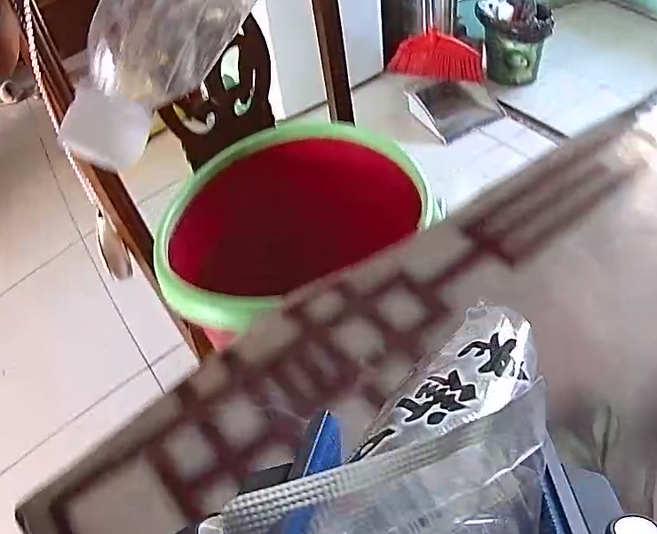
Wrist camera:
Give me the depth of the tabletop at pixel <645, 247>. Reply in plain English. The photo places the tabletop at pixel <645, 247> at a depth of 28.5 centimeters.
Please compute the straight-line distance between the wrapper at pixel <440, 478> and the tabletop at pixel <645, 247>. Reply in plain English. A straight line from the wrapper at pixel <440, 478> to the tabletop at pixel <645, 247> would be 26.8 centimeters long.
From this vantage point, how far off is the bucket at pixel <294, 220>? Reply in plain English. From the viewpoint of this photo, the bucket at pixel <294, 220> is 59.0 centimeters away.
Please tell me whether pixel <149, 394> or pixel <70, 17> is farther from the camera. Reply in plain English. Between pixel <149, 394> and pixel <70, 17>, the greater distance from the camera belongs to pixel <70, 17>.
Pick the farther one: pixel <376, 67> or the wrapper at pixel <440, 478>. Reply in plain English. Of pixel <376, 67> and the wrapper at pixel <440, 478>, the one farther from the camera is pixel <376, 67>.
